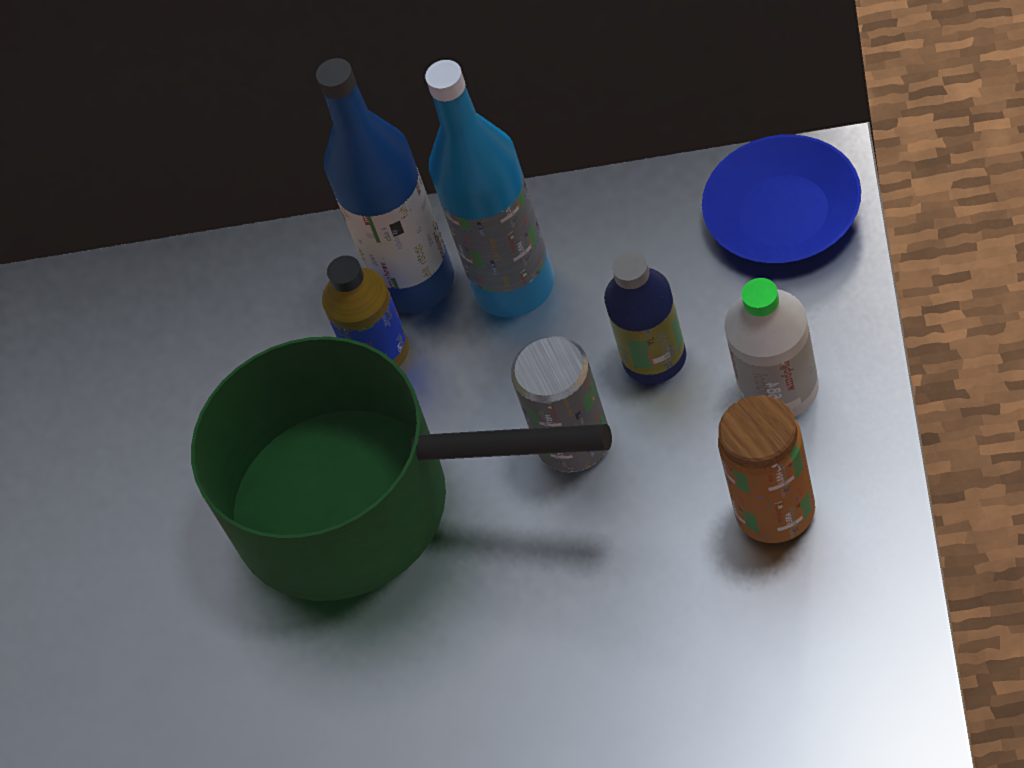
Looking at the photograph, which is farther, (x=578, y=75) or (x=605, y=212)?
(x=578, y=75)

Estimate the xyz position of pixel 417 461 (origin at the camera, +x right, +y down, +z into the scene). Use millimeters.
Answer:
(-79, 65, 2252)

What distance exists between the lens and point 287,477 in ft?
7.832

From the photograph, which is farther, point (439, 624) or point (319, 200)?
point (319, 200)

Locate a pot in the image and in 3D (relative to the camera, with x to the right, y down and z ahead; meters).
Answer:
(333, 461), at (-0.158, 0.069, 2.387)

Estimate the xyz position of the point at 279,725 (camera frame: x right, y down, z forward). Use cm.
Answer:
(-19.5, 28.6, 225.7)

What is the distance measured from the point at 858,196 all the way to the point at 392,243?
1.375 ft

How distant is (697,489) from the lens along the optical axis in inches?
90.68

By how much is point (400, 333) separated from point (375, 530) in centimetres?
23.9

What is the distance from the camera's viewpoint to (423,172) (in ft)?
10.040

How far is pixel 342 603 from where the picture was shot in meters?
2.310

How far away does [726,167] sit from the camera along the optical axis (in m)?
2.459

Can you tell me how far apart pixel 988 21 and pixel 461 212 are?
63.06 inches

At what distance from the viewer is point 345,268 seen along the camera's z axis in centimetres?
234.5

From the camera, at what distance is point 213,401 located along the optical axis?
2.316 metres

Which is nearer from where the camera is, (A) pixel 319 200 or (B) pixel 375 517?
(B) pixel 375 517

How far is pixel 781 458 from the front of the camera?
2.156 metres

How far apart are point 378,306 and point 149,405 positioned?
9.99 inches
